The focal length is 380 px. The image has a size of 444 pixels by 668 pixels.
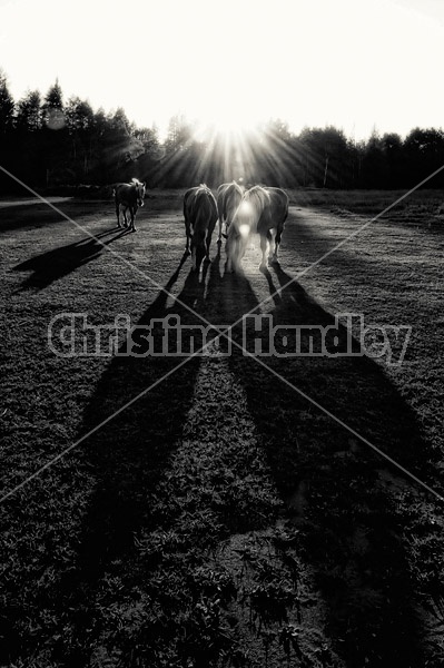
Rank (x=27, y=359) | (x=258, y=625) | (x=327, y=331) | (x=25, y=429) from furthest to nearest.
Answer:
(x=327, y=331), (x=27, y=359), (x=25, y=429), (x=258, y=625)

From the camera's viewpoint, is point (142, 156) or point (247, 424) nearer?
point (247, 424)

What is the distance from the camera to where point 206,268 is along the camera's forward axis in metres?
10.1

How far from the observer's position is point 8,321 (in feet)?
22.0

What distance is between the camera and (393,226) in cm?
1933

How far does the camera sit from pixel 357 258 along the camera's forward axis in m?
12.2

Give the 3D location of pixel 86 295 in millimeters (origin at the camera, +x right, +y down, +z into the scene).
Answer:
(-2914, -824, 8195)

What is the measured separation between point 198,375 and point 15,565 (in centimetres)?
293

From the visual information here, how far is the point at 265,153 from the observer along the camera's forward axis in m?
61.5

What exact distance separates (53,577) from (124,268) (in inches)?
338

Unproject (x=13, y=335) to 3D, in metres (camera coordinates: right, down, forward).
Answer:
(-3.36, 0.03, 6.16)

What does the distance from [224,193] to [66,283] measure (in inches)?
198

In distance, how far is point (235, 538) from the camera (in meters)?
2.88

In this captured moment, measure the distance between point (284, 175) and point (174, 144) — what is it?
23.6m

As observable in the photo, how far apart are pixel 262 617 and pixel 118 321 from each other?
5.37m

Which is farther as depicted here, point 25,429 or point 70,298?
point 70,298

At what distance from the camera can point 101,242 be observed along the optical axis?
13742mm

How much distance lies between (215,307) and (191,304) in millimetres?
515

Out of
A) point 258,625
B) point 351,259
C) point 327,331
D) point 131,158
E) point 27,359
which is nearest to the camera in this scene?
point 258,625

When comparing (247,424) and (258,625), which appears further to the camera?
(247,424)

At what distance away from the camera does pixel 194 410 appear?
173 inches

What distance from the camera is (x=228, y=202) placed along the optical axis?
1039cm

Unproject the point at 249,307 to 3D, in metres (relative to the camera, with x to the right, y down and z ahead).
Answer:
(0.55, -0.52, 7.60)
